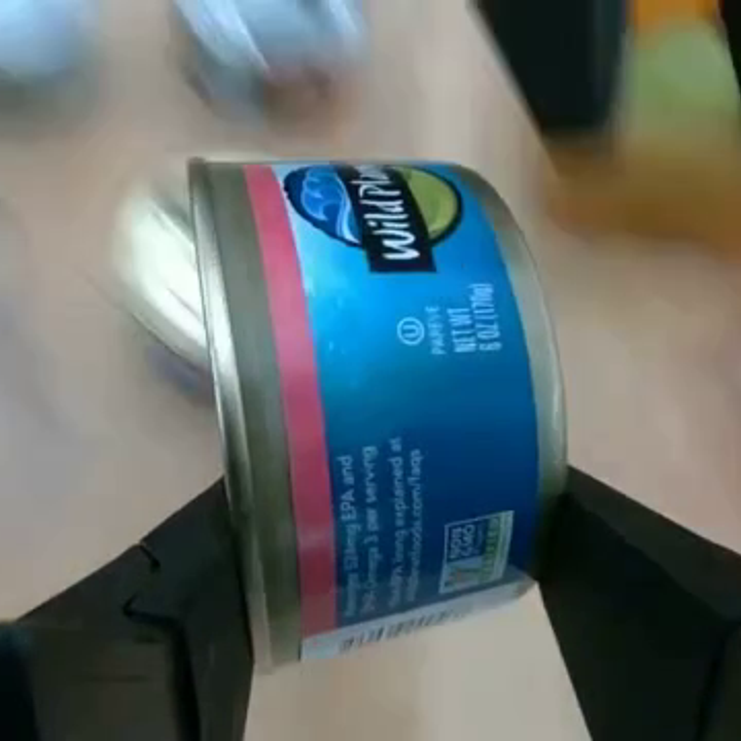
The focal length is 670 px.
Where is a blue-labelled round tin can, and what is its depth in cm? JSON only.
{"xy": [371, 392], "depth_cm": 7.4}
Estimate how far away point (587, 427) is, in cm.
25.6
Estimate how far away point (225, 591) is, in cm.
7.4
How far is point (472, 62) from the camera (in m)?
0.35
